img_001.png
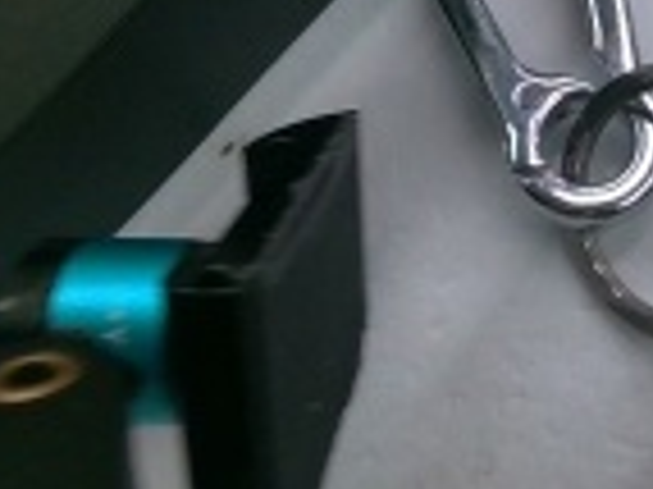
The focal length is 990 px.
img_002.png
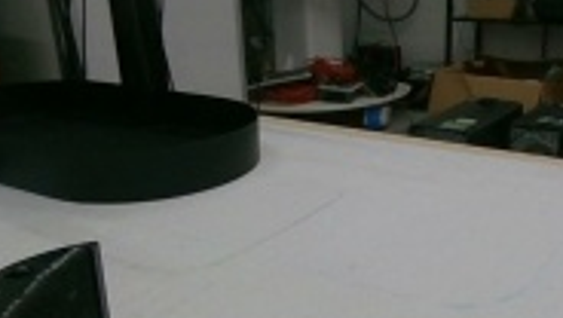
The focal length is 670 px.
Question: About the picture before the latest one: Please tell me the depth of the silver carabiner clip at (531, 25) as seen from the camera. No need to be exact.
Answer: 119 mm.

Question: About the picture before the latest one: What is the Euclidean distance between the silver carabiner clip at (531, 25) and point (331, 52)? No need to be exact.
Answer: 26 mm.

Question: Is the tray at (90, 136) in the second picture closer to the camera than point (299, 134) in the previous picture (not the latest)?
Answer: No.

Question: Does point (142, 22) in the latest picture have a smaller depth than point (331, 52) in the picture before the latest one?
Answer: No.

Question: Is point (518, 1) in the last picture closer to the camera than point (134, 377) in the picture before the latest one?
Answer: No.

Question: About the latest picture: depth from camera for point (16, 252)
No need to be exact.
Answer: 341 mm.

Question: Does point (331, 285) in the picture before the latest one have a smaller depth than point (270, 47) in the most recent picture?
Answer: Yes.

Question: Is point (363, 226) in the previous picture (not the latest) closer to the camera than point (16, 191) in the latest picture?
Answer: Yes.

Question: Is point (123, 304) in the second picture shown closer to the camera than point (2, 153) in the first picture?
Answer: No.

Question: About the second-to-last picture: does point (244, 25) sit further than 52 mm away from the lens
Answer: Yes.

